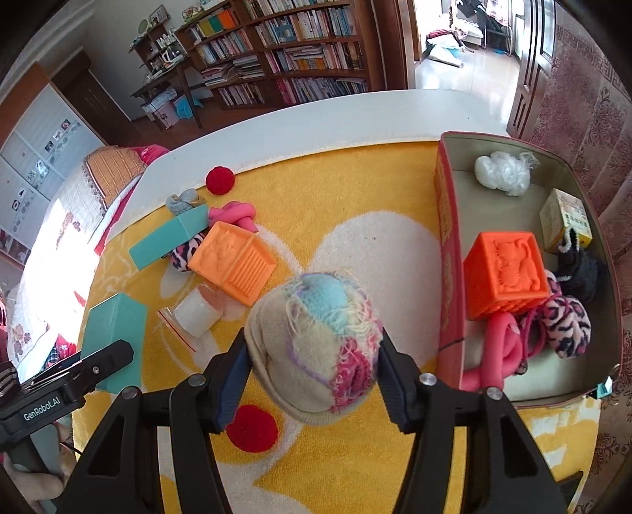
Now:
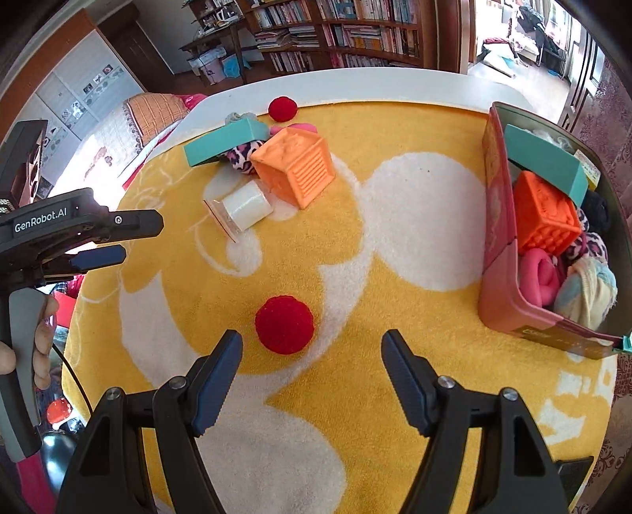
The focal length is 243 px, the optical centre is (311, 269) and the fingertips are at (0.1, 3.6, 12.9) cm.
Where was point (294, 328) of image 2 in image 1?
[261, 433]
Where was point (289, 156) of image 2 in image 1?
[224, 263]
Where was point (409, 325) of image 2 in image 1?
[365, 416]
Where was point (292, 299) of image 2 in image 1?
[254, 408]
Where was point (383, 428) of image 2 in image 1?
[355, 498]
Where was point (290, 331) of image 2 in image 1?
[259, 435]
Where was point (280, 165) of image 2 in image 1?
[216, 276]
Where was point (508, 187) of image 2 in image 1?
[459, 264]
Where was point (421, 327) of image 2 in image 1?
[376, 416]
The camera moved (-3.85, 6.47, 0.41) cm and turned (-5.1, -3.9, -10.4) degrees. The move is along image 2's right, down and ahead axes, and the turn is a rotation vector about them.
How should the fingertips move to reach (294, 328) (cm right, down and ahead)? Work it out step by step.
Same point in image 1: (261, 433)
Lens distortion: too large to triangulate
Depth by eye ≈ 15.5 cm
Right of the camera = (x - centre x) · depth / focal length = (294 - 311) · 15.5 / 243 = -1.1 cm
Down from the camera = (y - centre y) · depth / focal length = (328 - 269) · 15.5 / 243 = 3.8 cm
Offset = (right, down, depth) - fingertips = (-1.1, 3.8, 15.5) - (0.1, 3.6, 12.9) = (-1.2, 0.2, 2.6) cm
If I closed now, would that point be between the fingertips? no
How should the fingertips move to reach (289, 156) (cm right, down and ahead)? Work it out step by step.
Same point in image 1: (224, 263)
Lens distortion: too large to triangulate
Depth by eye ≈ 19.5 cm
Right of the camera ≈ -1.9 cm
Down from the camera ≈ -9.8 cm
Offset = (right, down, depth) - fingertips = (-1.9, -9.8, 19.5) - (0.1, 3.6, 12.9) = (-2.0, -13.4, 6.6) cm
If I closed now, would that point be between the fingertips? no
